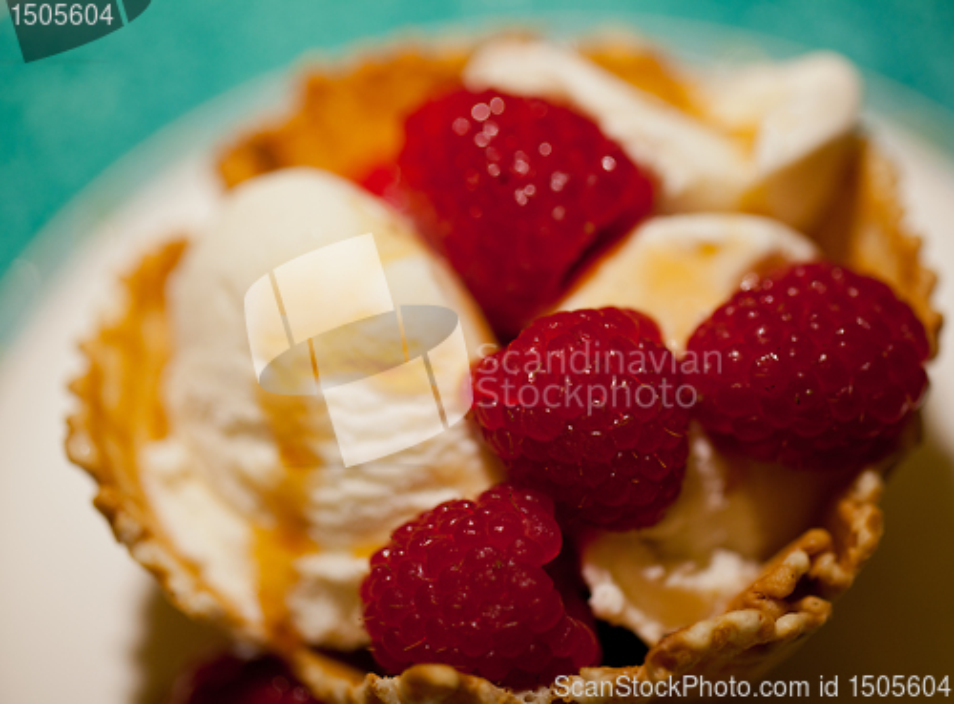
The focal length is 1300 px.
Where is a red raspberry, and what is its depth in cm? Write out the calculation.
Location: (516, 195)
Opposite edges: (407, 128), (600, 245)
Span in the image = √((600 - 407)² + (245 - 128)²) = 226 px
Actual span ≈ 2.3 cm
Depth = focal length · actual span / span in the image = 1300 · 2.3 / 226 = 13.2 cm
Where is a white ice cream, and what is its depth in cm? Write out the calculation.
Location: (254, 422)
Opposite edges: (289, 170), (308, 640)
Span in the image = √((308 - 289)² + (640 - 170)²) = 470 px
Actual span ≈ 4.6 cm
Depth = focal length · actual span / span in the image = 1300 · 4.6 / 470 = 12.7 cm
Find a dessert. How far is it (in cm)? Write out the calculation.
Location: (611, 260)
Opposite edges: (107, 512), (909, 237)
Span in the image = √((909 - 107)² + (512 - 237)²) = 848 px
Actual span ≈ 8.3 cm
Depth = focal length · actual span / span in the image = 1300 · 8.3 / 848 = 12.7 cm
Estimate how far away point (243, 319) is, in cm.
12.5
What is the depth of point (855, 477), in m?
0.121
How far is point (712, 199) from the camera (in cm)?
13.8
